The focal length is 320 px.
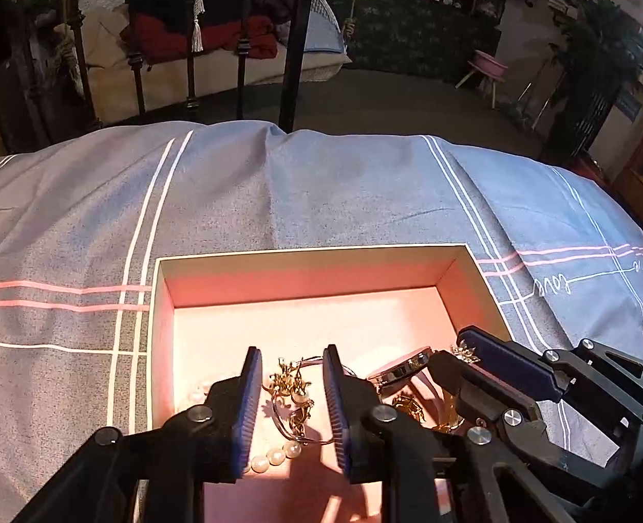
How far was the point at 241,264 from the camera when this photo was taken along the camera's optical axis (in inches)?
6.57

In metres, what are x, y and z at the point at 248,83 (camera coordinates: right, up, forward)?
(-0.253, 0.658, 1.009)

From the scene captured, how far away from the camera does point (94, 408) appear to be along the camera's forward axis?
0.421ft

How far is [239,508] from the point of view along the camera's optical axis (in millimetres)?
121

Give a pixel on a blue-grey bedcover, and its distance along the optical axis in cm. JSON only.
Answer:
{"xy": [295, 184], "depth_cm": 26.7}

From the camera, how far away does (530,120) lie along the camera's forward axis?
6.966 feet

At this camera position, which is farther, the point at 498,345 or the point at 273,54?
the point at 273,54

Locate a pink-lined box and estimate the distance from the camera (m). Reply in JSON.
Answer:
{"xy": [315, 282], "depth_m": 0.196}

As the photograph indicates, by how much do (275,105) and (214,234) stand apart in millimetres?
1316

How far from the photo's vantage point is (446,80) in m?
2.36

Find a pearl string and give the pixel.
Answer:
[274, 457]

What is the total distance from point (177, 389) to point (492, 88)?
3130 mm

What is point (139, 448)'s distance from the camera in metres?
0.06

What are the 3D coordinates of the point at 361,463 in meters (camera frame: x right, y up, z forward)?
(0.011, -0.048, 0.064)

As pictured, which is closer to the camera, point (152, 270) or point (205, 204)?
point (152, 270)

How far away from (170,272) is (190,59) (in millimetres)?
568

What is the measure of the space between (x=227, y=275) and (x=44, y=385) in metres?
0.14

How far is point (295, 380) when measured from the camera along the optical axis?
0.558ft

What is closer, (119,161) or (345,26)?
(119,161)

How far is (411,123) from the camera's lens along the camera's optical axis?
5.271ft
